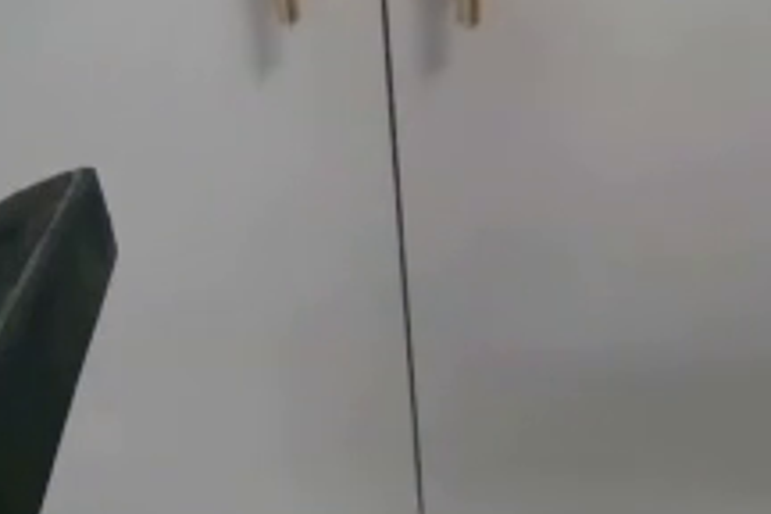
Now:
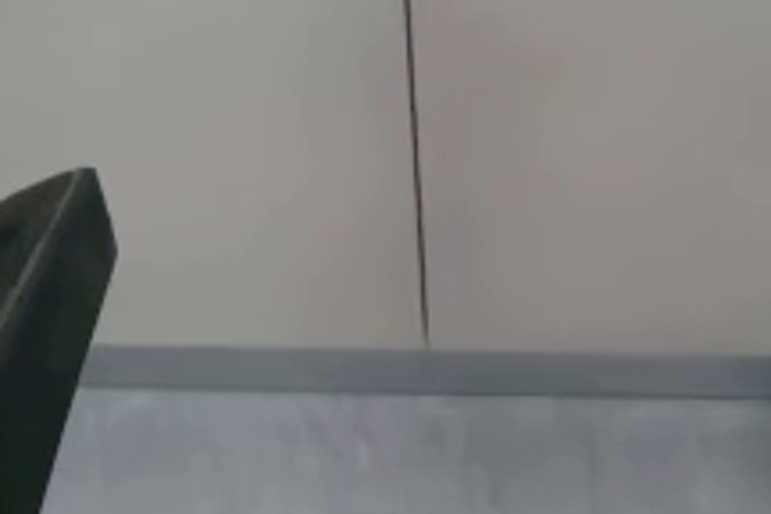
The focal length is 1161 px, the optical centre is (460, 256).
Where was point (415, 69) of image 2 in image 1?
[411, 305]
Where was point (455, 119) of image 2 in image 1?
[450, 346]
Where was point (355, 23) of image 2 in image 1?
[351, 267]
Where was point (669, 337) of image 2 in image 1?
out of view
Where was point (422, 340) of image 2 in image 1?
out of view
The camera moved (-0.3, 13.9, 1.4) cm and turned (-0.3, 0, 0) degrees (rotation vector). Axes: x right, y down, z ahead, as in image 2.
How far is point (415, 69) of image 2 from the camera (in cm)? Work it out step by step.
Same point in image 1: (411, 305)
Lens distortion: small
Without the rotation = (411, 305) rotated by (0.3, 0, 0) degrees = (411, 299)
Disparity in y = 299 - 69 = 230 px
Pixels from centre = 299 - 256 = 43 px
Depth = (focal length * move down - pixels from centre * move ahead) / disparity = (1161 * 13.9 - 43 * 1.4) / 230 = (16137.9 - 60.2) / 230 = 16077.7 / 230 = 69.9 cm
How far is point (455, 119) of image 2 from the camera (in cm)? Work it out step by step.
Same point in image 1: (450, 346)
Lens distortion: small
Without the rotation = (450, 346) rotated by (0.3, 0, 0) degrees = (450, 340)
Disparity in y = 340 - 119 = 221 px
Pixels from centre = 340 - 256 = 84 px
Depth = (focal length * move down - pixels from centre * move ahead) / disparity = (1161 * 13.9 - 84 * 1.4) / 221 = (16137.9 - 117.6) / 221 = 16020.3 / 221 = 72.5 cm
